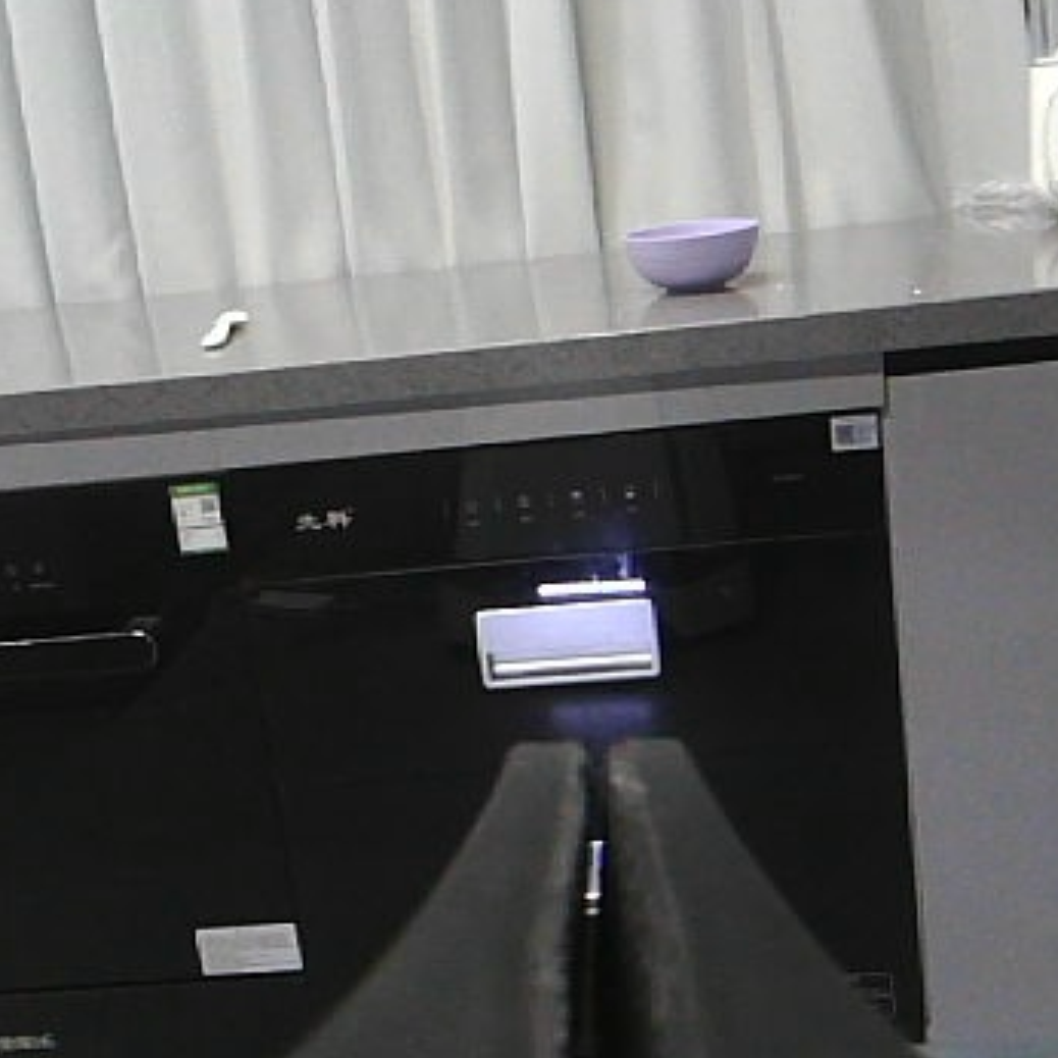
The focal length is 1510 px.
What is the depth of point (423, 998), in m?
0.080
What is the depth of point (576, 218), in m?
1.892
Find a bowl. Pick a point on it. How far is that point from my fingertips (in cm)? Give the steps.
Where the fingertips would meet: at (601, 852), depth ~ 12.0 cm
Bowl: at (695, 255), depth ~ 141.0 cm
Ahead = object depth - fingertip depth = 141.0 - 12.0 = 129.0 cm
Right of the fingertips ~ 8.8 cm
Down from the fingertips ~ -23.4 cm
Distance = sqrt(ahead**2 + right**2 + down**2) = sqrt(129.0**2 + 8.8**2 + (-23.4)**2) = 131.4 cm
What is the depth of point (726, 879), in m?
0.094
